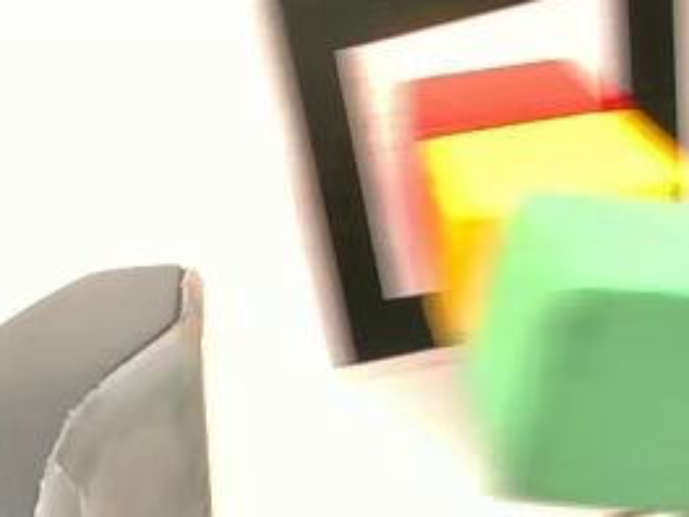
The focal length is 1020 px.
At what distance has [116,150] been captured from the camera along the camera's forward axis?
262 millimetres

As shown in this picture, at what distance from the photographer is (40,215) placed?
26.7 cm

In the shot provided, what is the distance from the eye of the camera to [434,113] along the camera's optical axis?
24.3 centimetres

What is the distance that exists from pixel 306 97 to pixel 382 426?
0.102 m

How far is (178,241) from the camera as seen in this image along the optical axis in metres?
0.274

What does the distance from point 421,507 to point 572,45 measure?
0.143 m

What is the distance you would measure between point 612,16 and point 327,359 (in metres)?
0.114

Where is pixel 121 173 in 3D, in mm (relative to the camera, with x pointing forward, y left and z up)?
(265, 58, 22)

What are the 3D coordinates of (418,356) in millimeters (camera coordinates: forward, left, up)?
(296, -21, -28)

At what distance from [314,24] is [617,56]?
0.242 ft

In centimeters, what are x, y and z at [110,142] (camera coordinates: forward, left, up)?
(26.1, 6.0, 3.0)

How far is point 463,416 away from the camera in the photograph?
0.305m

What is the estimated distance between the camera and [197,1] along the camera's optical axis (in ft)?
0.816

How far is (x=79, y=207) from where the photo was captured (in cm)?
26.7

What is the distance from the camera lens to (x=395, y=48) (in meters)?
0.258

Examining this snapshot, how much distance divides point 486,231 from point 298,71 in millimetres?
89

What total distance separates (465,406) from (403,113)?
3.58 inches

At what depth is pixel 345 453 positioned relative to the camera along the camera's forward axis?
1.010 feet
